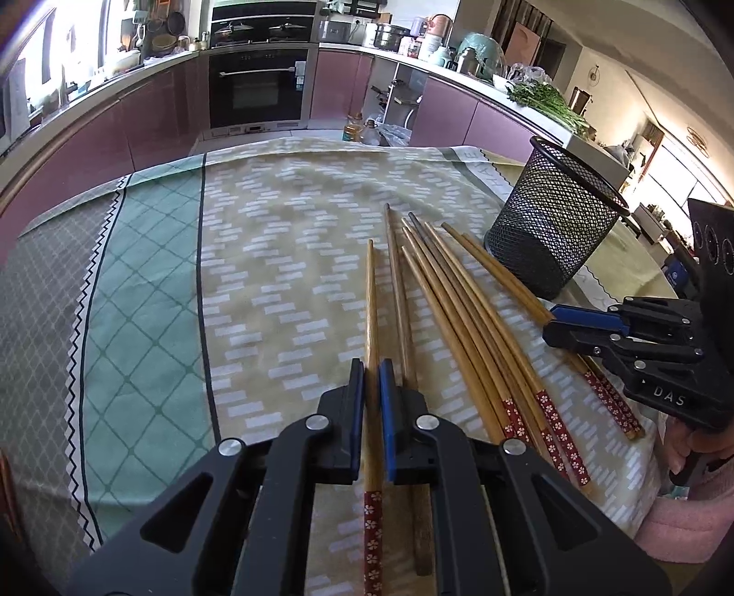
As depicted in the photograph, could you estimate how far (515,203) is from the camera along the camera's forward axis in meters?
0.17

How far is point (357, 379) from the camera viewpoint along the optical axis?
10.4cm

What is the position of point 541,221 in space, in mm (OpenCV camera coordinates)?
(114, -50, 158)

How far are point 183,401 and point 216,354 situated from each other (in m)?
0.03

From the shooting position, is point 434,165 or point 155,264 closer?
point 155,264

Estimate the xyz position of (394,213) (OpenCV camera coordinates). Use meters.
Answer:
(0.020, -0.064, 0.213)

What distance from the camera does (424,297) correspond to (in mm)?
166

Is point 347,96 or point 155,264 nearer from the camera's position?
point 155,264

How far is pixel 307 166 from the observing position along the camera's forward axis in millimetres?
225

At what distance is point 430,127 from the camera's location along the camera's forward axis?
1154 mm

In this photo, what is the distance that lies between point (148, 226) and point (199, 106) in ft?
7.25

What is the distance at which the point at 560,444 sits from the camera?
115mm

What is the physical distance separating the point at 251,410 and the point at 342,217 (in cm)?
14.4

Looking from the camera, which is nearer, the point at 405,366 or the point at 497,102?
the point at 405,366

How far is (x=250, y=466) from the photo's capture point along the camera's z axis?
0.06 meters

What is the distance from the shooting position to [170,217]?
16.7 centimetres

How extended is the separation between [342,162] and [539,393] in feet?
0.81
